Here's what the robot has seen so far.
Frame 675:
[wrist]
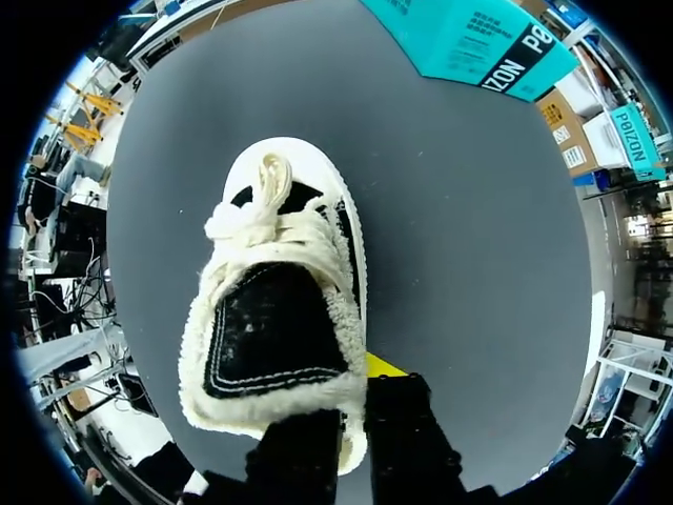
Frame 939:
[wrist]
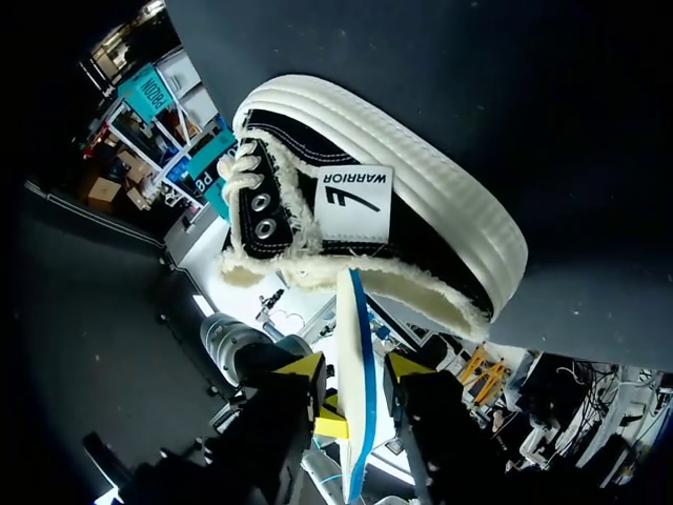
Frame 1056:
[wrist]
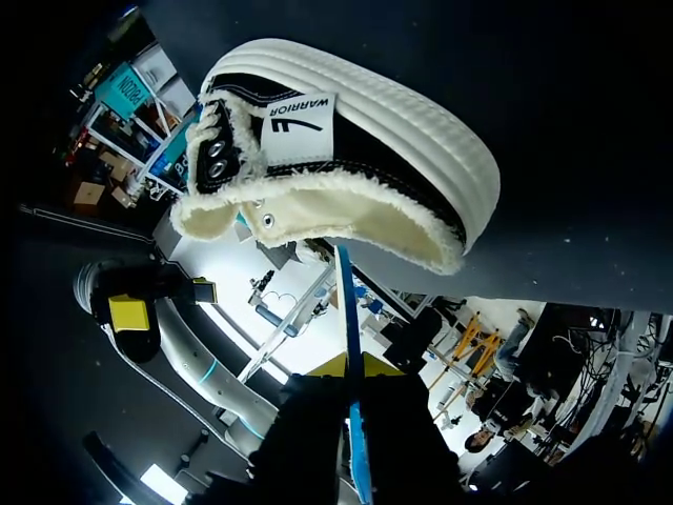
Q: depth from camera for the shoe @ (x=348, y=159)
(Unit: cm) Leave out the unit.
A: 8.0
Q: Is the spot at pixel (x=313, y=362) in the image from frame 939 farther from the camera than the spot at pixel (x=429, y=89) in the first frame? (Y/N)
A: N
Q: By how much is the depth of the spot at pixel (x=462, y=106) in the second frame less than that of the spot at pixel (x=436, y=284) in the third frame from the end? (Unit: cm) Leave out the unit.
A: 11.6
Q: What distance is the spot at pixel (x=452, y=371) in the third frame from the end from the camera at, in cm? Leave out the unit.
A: 18.0
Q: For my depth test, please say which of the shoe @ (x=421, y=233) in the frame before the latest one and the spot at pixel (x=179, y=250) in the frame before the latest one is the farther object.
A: spot at pixel (x=179, y=250) in the frame before the latest one
